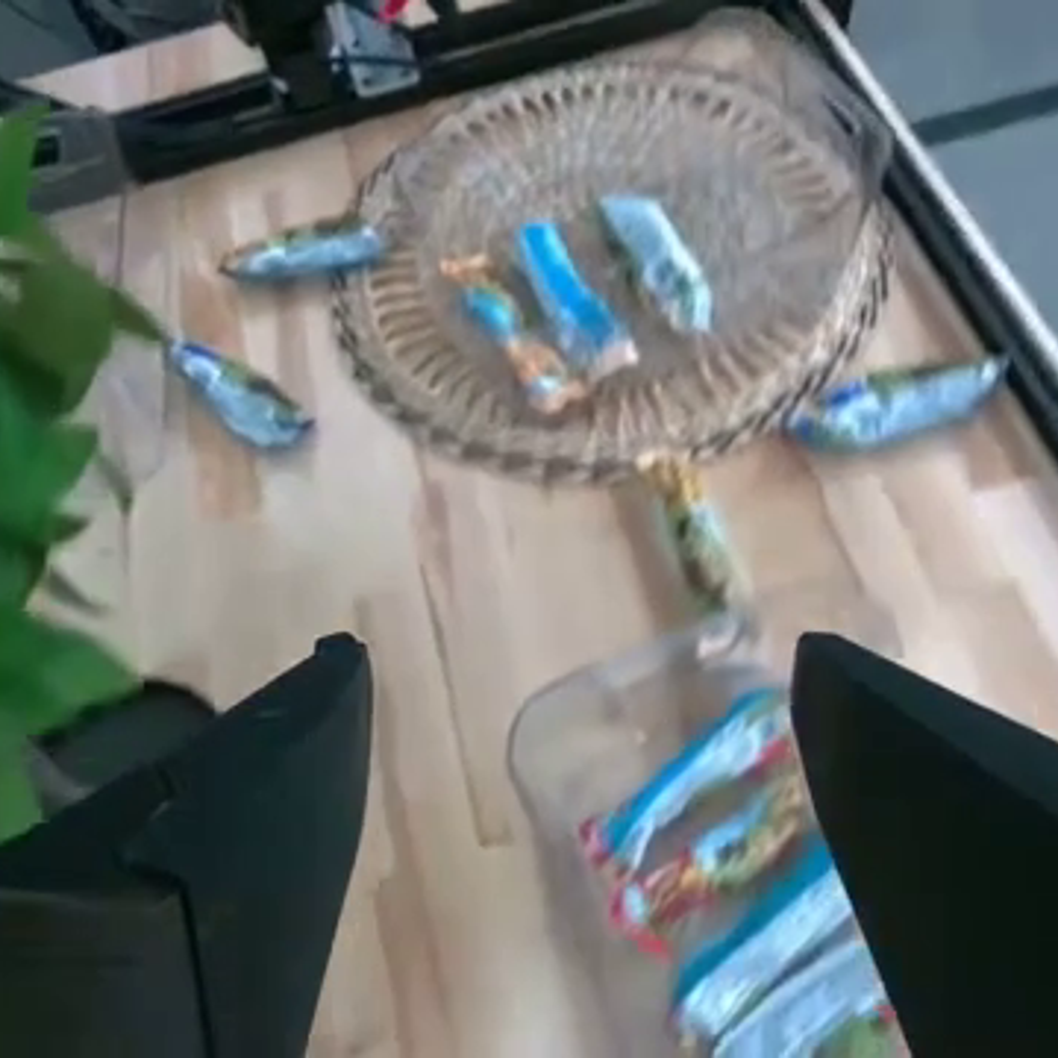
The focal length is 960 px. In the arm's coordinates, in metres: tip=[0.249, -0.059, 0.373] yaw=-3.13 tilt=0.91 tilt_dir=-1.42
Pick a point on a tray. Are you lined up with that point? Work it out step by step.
Tray: pixel (724, 824)
Going straight down, the gripper lands at: (687, 984)
Offset right in the image ~ 0.023 m
Offset up in the image ~ 0.068 m
Image right, in the arm's axes = (cos(yaw), sin(yaw)) = (cos(-3.13), sin(-3.13)) = (-1.000, -0.012)
Image up, in the arm's axes = (-sin(yaw), cos(yaw)) = (0.012, -1.000)
Move = offset right * image right + offset up * image up = 0.023 * (-1.000, -0.012) + 0.068 * (0.012, -1.000) = (-0.022, -0.068) m
New position = tip + move = (0.249, -0.059) + (-0.022, -0.068) = (0.227, -0.127) m
Length of the move = sqrt((-0.022)**2 + (-0.068)**2) = 0.071 m
Lined up (within 0.02 m)? 0.071 >= 0.02, so no
